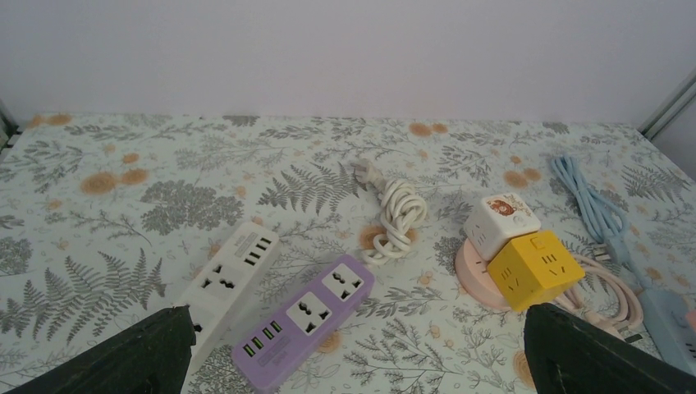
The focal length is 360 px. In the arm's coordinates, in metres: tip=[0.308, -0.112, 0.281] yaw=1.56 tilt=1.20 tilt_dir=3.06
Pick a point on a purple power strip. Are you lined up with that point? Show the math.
Purple power strip: pixel (304, 316)
Going straight down, the gripper lands: below the image
Error right in the image ≈ -0.009 m
Error up in the image ≈ 0.114 m
Image right, in the arm's axes = (cos(yaw), sin(yaw)) = (cos(1.56), sin(1.56)) = (0.011, 1.000)
Image up, in the arm's axes = (-sin(yaw), cos(yaw)) = (-1.000, 0.011)
Move = error right × image right + error up × image up = -0.009 × (0.011, 1.000) + 0.114 × (-1.000, 0.011) = (-0.114, -0.008) m
New position = tip + move = (0.308, -0.112) + (-0.114, -0.008) = (0.194, -0.120) m
Distance to move = √((-0.114)² + (-0.008)²) = 0.114 m
Lined up (within 0.02 m)? 0.114 ≥ 0.02, so no
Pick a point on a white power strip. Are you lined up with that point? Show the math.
White power strip: pixel (226, 275)
Going straight down, the gripper lands: below the image
Error right in the image ≈ -0.092 m
Error up in the image ≈ 0.151 m
Image right, in the arm's axes = (cos(yaw), sin(yaw)) = (cos(1.56), sin(1.56)) = (0.011, 1.000)
Image up, in the arm's axes = (-sin(yaw), cos(yaw)) = (-1.000, 0.011)
Move = error right × image right + error up × image up = -0.092 × (0.011, 1.000) + 0.151 × (-1.000, 0.011) = (-0.152, -0.090) m
New position = tip + move = (0.308, -0.112) + (-0.152, -0.090) = (0.156, -0.202) m
Distance to move = √((-0.152)² + (-0.090)²) = 0.177 m
Lined up (within 0.02 m)? 0.177 ≥ 0.02, so no
